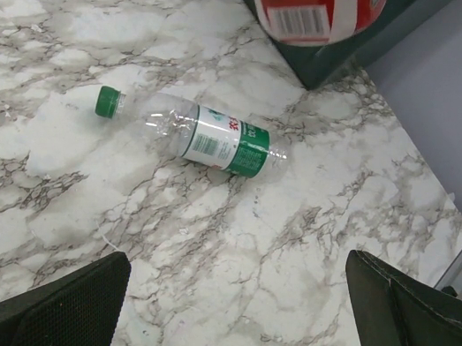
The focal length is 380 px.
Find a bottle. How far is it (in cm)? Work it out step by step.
Location: (195, 133)
Edges: (184, 157), (199, 105)
Span in pixels = sqrt((199 - 184)^2 + (157 - 105)^2) = 54 px
Physical span ≈ 5.9 cm
Distance from the camera = focal length * physical span / span in pixels = 380 * 5.9 / 54 = 41.5 cm
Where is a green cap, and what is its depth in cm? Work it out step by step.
Location: (107, 102)
Edges: (103, 116), (111, 88)
Span in pixels = sqrt((111 - 103)^2 + (116 - 88)^2) = 29 px
Physical span ≈ 3.1 cm
Distance from the camera = focal length * physical span / span in pixels = 380 * 3.1 / 29 = 40.6 cm
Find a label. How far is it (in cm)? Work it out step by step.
Location: (229, 144)
Edges: (195, 132), (265, 159)
Span in pixels = sqrt((265 - 195)^2 + (159 - 132)^2) = 75 px
Physical span ≈ 8.7 cm
Distance from the camera = focal length * physical span / span in pixels = 380 * 8.7 / 75 = 44.1 cm
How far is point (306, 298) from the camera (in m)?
0.48
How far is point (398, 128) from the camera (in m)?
0.71
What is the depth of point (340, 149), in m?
0.61
